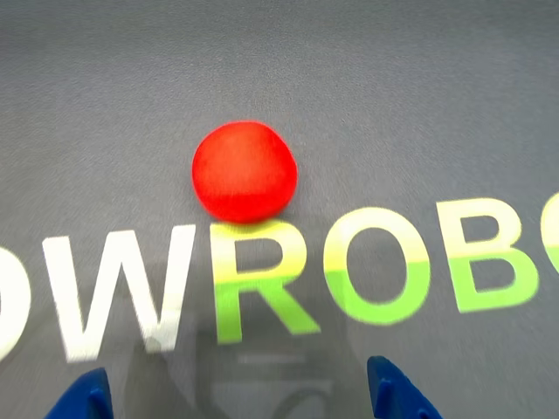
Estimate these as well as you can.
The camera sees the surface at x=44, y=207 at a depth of 113 millimetres.
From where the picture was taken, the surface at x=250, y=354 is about 107 millimetres away.
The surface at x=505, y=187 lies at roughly 122 millimetres from the camera.
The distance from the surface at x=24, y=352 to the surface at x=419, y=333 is 140 millimetres.
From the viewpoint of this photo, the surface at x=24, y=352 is 104 millimetres away.
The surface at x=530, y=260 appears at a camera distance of 117 millimetres.
